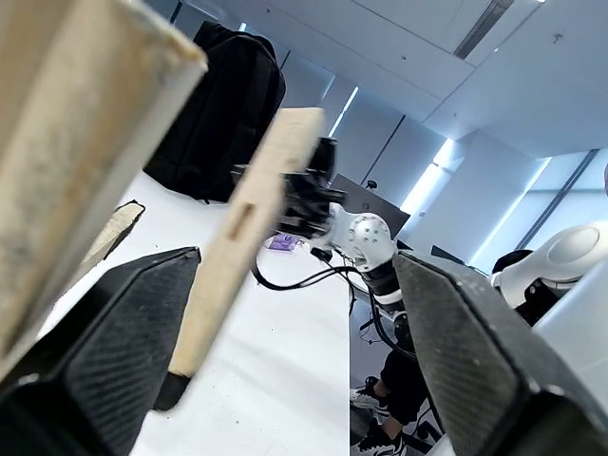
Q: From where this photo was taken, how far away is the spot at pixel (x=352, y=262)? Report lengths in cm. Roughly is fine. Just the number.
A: 39
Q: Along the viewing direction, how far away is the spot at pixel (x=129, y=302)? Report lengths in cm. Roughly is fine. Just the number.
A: 6
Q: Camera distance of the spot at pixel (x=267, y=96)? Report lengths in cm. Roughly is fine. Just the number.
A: 74
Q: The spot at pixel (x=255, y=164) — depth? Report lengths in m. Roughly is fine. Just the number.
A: 0.25
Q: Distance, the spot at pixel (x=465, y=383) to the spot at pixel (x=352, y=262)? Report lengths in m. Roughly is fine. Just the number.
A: 0.33
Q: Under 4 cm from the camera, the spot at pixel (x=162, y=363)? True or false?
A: false
